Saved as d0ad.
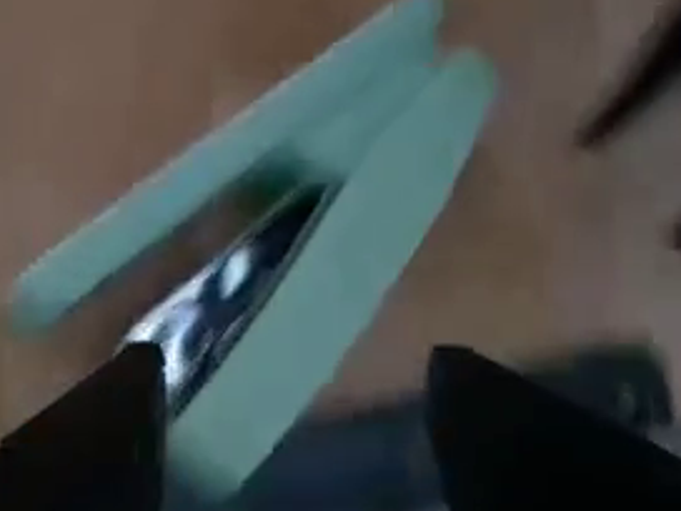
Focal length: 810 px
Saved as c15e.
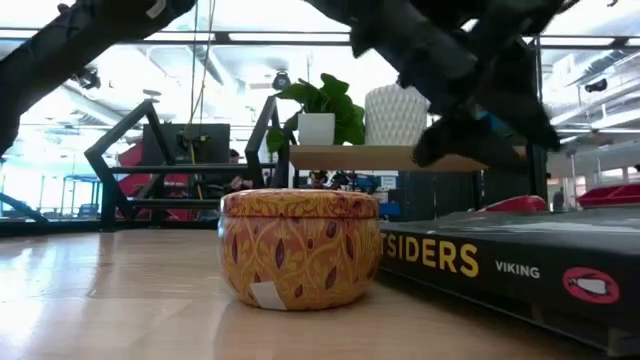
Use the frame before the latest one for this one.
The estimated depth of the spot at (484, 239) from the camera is 24.1 cm.
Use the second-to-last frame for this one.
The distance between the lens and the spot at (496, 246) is 24.3 cm.
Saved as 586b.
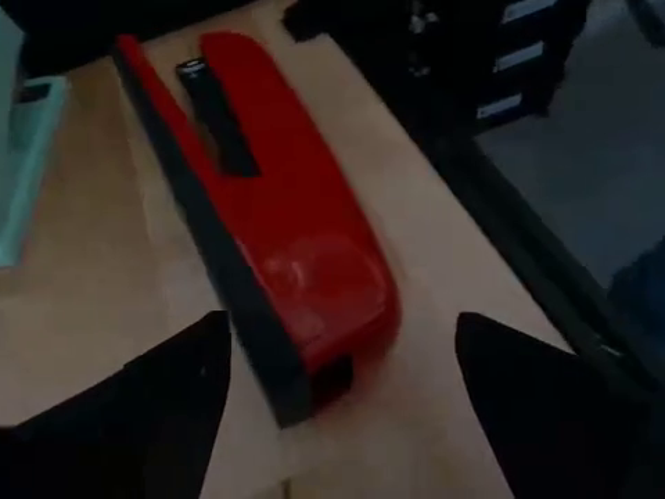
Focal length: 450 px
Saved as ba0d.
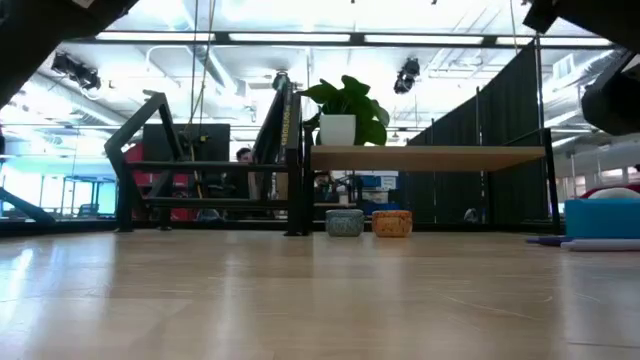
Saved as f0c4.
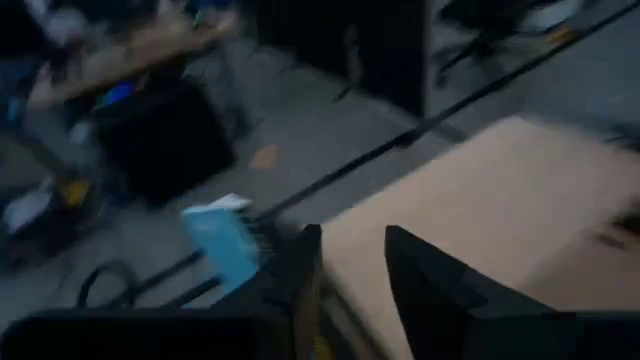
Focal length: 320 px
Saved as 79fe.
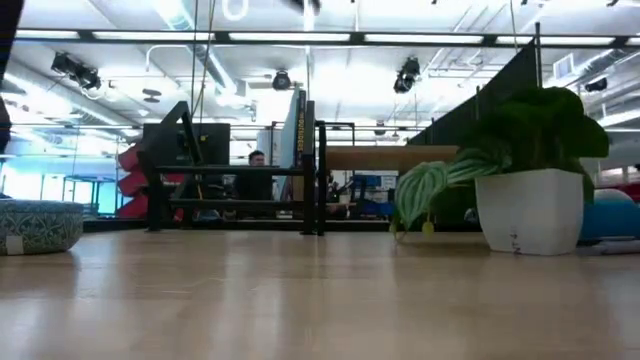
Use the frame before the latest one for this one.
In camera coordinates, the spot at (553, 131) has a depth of 47.9 cm.
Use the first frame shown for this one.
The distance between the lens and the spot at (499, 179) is 25.0 cm.
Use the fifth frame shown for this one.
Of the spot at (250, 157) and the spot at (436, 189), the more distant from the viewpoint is the spot at (250, 157).
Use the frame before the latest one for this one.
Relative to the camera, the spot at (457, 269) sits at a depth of 7.3 cm.
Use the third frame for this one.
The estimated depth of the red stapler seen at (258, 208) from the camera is 14.8 cm.
